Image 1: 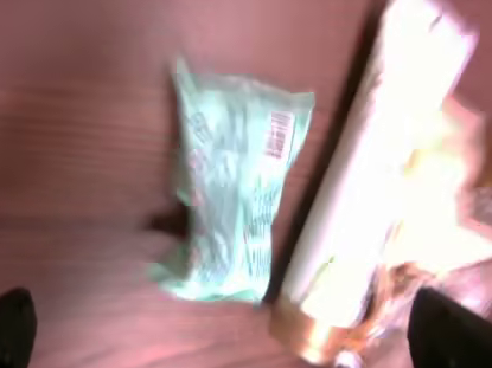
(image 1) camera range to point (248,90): 21.4 cm
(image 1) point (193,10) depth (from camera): 20.5 cm
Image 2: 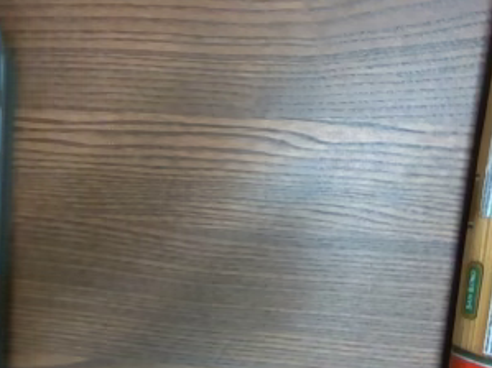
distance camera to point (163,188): 34.7 cm
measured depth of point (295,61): 34.4 cm
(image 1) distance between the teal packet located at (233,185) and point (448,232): 14.9 cm
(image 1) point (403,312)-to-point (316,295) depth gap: 13.7 cm
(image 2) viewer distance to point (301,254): 34.5 cm
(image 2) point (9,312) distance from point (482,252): 30.6 cm
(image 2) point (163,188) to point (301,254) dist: 9.9 cm
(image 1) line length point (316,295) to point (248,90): 12.4 cm
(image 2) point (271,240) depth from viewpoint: 34.6 cm
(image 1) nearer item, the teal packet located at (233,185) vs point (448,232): The teal packet located at (233,185)
